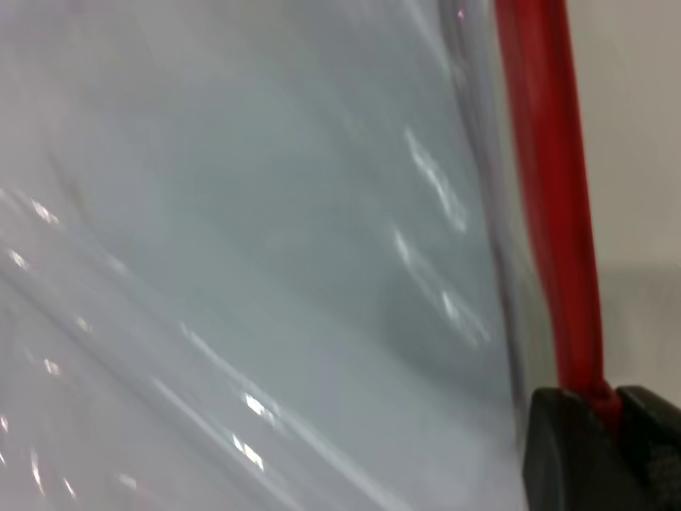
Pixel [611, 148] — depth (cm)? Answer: 18.3 cm
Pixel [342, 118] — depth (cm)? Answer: 18.8 cm
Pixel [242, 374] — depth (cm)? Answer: 18.5 cm
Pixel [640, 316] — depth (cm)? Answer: 18.0 cm
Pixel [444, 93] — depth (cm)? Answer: 18.6 cm
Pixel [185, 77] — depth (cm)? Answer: 19.1 cm
